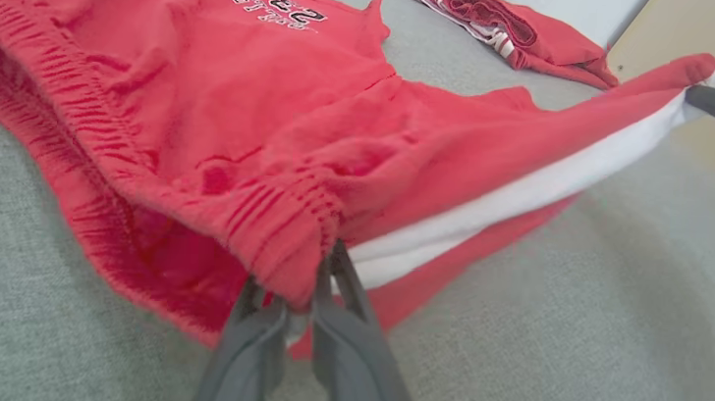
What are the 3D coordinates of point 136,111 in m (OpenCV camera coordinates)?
(-0.085, -0.035, 0.177)

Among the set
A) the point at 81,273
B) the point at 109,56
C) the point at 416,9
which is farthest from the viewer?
the point at 416,9

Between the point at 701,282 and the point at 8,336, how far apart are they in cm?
40.5

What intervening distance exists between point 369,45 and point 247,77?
0.136m

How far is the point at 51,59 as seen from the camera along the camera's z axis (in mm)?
156

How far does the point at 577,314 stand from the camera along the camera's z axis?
0.253m

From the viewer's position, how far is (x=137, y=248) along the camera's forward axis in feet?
0.479

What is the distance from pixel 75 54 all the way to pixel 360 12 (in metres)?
0.267

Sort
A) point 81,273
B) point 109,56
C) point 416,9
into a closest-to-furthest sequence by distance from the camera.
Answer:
point 81,273, point 109,56, point 416,9

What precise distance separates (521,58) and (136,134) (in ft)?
1.277

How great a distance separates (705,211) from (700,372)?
0.738 feet

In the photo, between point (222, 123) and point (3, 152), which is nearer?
point (3, 152)

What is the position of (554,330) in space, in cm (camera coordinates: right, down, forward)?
(9.4, 6.3, 23.7)

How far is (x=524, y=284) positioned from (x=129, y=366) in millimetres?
191

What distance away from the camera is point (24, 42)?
15.6cm

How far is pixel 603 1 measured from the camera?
117.3 cm

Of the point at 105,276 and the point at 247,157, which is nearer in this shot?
the point at 105,276

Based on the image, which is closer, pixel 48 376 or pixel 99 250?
pixel 48 376

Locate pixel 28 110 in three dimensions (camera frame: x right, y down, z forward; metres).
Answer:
(-0.123, -0.035, 0.166)

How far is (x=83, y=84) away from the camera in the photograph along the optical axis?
15.4cm

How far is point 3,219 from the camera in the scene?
0.140 meters

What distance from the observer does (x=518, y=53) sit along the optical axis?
0.465 metres

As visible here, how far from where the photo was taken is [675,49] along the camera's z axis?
4.096 ft
